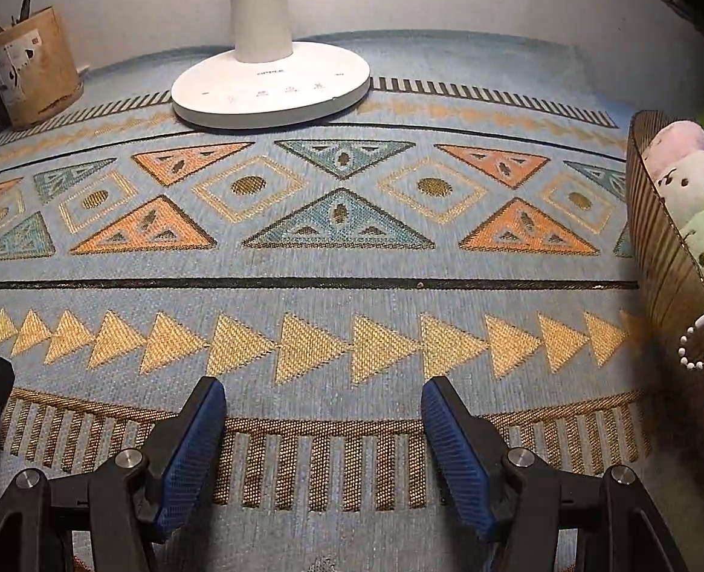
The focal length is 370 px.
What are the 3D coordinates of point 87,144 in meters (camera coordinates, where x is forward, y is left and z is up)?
(0.224, 0.206, 0.114)

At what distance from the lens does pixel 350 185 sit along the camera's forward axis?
7.57 inches

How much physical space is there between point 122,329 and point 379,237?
0.121m

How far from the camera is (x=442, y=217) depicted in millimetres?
181

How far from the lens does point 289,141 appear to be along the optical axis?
0.710ft

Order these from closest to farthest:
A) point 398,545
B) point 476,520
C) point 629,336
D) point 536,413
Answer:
1. point 476,520
2. point 398,545
3. point 536,413
4. point 629,336

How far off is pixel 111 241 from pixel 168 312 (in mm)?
64

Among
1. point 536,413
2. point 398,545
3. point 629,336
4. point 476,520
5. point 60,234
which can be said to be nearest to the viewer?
point 476,520

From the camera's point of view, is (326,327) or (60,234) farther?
(60,234)

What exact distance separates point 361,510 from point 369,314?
0.073m

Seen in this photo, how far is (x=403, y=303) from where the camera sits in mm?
149

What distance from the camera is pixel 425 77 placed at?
11.54 inches

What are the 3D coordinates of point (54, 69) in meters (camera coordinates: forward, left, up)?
(0.237, 0.295, 0.223)

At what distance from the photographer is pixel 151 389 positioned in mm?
120

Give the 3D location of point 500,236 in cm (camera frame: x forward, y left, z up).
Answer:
(17.6, -7.5, 2.5)

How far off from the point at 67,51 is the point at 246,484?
43.3 cm

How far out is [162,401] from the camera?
4.65 inches

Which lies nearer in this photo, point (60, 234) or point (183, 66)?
point (60, 234)

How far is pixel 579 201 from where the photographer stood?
200mm

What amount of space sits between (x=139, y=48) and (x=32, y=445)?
0.398m

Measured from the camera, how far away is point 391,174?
20.0 cm

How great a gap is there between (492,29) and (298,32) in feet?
0.669

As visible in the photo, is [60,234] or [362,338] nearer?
[362,338]
